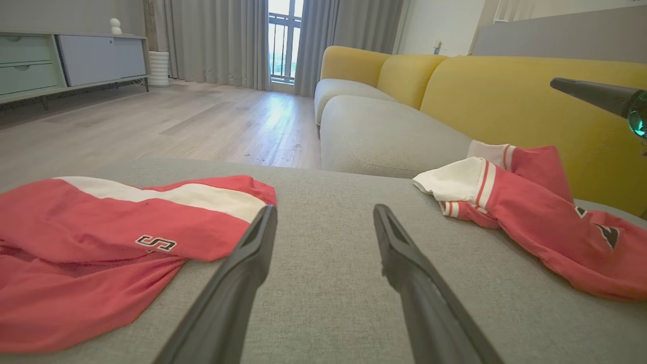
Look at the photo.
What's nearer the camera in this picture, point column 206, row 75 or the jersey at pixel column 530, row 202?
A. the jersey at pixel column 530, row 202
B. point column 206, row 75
A. the jersey at pixel column 530, row 202

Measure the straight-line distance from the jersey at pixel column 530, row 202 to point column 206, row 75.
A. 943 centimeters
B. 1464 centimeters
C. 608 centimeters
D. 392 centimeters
D. 392 centimeters

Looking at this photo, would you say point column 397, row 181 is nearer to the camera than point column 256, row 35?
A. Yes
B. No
A. Yes

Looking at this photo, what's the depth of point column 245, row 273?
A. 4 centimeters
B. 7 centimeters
B. 7 centimeters

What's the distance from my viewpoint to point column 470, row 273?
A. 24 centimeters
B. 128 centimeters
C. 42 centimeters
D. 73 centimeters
A. 24 centimeters

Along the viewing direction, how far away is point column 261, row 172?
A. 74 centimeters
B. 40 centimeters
B. 40 centimeters

